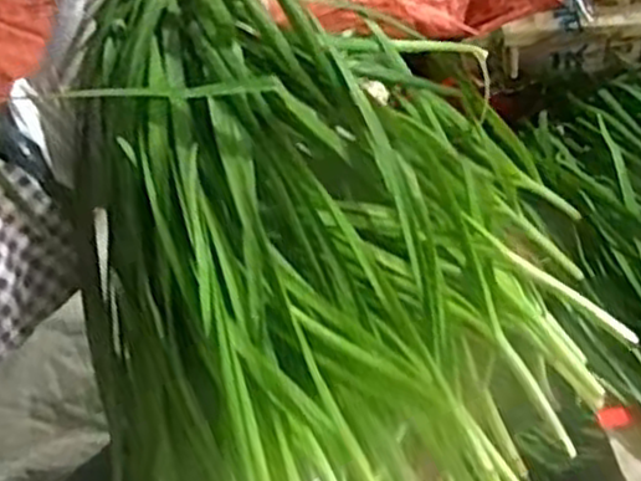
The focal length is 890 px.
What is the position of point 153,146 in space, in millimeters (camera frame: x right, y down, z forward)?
(-72, -43, 412)

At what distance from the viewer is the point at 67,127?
466mm

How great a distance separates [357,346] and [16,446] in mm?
362

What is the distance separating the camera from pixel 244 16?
0.423m

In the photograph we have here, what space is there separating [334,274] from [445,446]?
3.75 inches

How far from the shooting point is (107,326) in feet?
1.583

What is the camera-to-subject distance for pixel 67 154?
1.523 ft

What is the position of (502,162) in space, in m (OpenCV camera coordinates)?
(0.112, -0.048, 0.532)

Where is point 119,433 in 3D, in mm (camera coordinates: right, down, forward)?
(-96, 95, 475)

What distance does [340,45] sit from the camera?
46.6 cm

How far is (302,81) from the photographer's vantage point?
430mm

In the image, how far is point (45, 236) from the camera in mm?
462

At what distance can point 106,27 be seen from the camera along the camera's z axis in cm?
45.3

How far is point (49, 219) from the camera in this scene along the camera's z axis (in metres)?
0.454
